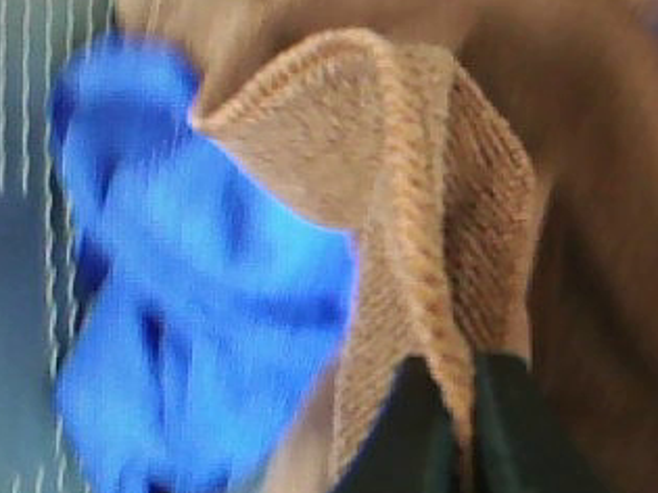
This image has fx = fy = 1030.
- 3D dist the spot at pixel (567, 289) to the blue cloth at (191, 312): 0.102 meters
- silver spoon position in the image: Not found
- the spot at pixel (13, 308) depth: 0.288 meters
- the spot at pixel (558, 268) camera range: 0.260 meters
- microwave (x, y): No microwave visible
